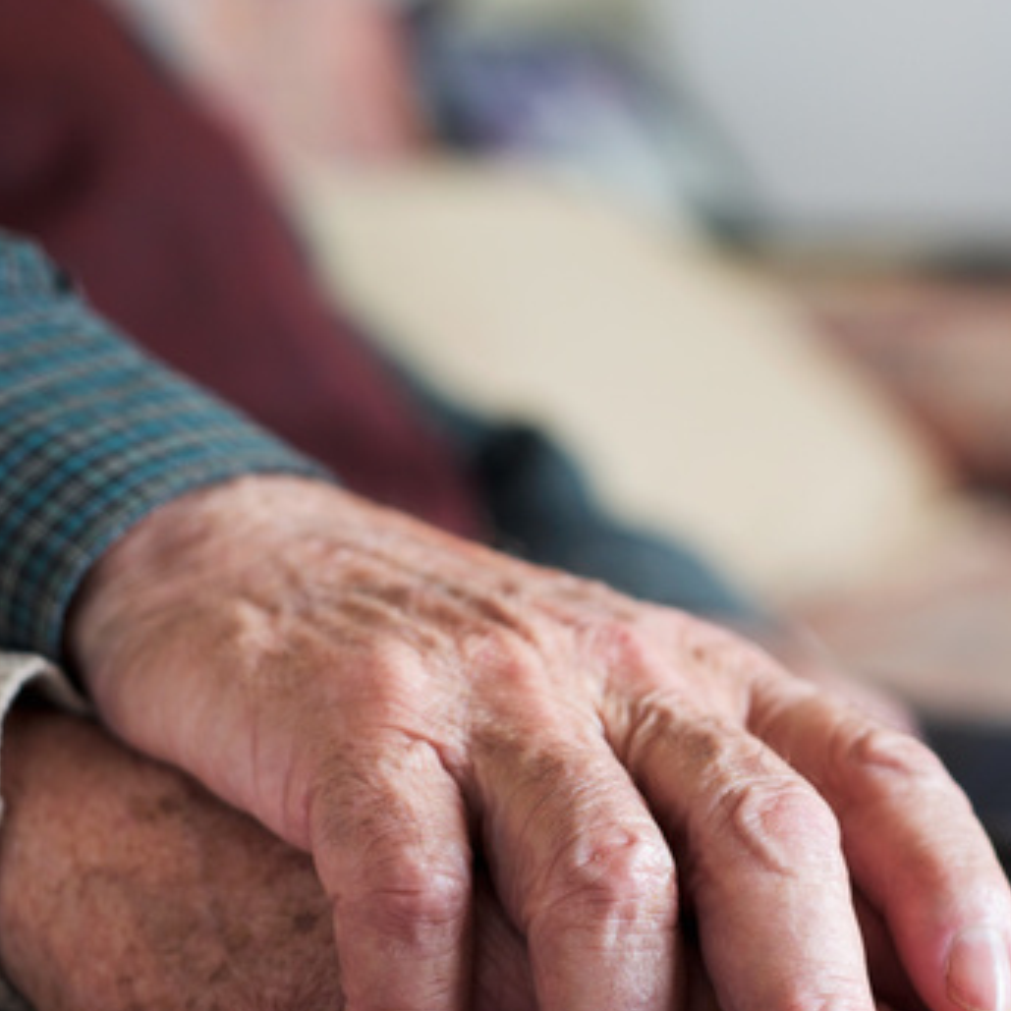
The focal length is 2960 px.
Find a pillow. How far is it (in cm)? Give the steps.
Location: (632, 364)
Opposite edges: (308, 175), (926, 534)
Size in pixels = sqrt((926 - 308)^2 + (534 - 175)^2) = 715 px
True size: about 33.2 cm
Distance = focal length * true size / size in pixels = 2960 * 33.2 / 715 = 137.4 cm
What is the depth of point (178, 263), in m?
0.93
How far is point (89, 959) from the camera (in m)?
0.64
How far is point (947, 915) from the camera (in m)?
0.61
